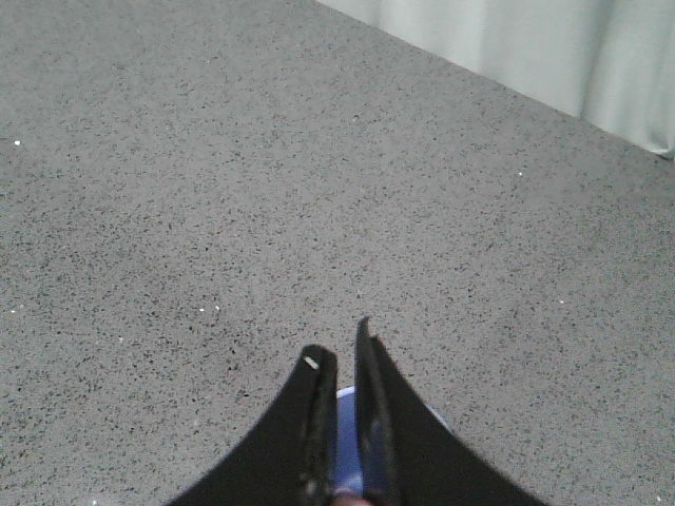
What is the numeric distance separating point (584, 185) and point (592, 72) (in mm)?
108

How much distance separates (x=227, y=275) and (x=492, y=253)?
21.0cm

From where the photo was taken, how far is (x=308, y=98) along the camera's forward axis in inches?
20.97

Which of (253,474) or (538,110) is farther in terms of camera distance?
(538,110)

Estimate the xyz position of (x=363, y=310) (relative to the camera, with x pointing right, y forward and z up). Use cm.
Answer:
(2.2, 38.4, -5.2)

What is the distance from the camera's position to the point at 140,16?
2.053ft

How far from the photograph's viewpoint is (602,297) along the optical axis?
0.390 m

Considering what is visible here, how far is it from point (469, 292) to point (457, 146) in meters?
0.161

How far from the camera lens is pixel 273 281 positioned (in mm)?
399

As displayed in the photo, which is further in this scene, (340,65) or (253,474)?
(340,65)

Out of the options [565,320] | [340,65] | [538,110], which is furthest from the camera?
[340,65]

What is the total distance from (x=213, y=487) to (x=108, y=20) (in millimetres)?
677

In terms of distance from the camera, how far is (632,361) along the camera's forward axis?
360mm

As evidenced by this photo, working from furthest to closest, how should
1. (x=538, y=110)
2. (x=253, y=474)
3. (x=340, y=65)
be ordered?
(x=340, y=65), (x=538, y=110), (x=253, y=474)

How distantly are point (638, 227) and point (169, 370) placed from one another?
38.3 centimetres

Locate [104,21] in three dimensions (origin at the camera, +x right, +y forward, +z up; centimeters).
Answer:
(-27.1, 61.9, 25.9)

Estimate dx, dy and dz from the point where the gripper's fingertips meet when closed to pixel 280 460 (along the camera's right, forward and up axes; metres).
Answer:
(-0.010, -0.046, 0.002)

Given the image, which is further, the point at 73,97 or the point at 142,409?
the point at 73,97

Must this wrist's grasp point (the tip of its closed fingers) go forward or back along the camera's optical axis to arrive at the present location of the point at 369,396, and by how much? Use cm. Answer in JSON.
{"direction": "back", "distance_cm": 2.7}

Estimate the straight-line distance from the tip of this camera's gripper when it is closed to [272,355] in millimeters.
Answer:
255

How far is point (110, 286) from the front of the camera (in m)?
0.398

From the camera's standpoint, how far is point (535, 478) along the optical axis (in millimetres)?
314

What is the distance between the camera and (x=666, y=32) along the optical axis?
0.407 meters

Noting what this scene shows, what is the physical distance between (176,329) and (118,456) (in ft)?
0.292

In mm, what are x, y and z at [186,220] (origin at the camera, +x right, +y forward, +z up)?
(-124, 437, 17)

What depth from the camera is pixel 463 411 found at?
338mm

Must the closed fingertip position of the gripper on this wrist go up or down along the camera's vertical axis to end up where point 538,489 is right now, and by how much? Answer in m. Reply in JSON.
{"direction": "down", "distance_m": 0.115}
